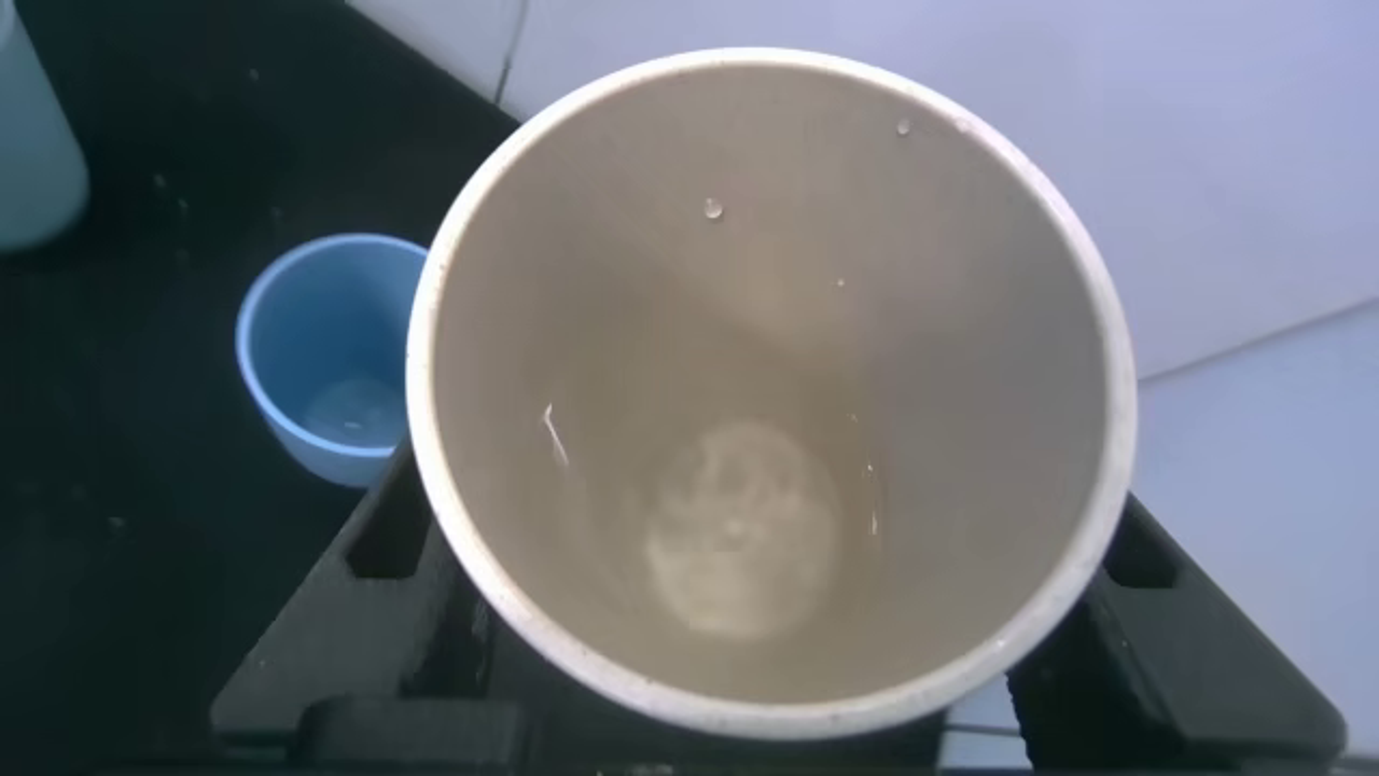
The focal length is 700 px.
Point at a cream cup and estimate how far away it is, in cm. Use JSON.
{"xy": [768, 389], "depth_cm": 13.5}
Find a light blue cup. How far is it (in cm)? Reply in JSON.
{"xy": [335, 389], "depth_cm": 30.9}
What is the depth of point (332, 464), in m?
0.236
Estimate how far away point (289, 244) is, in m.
0.328
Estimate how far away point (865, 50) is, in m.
0.330
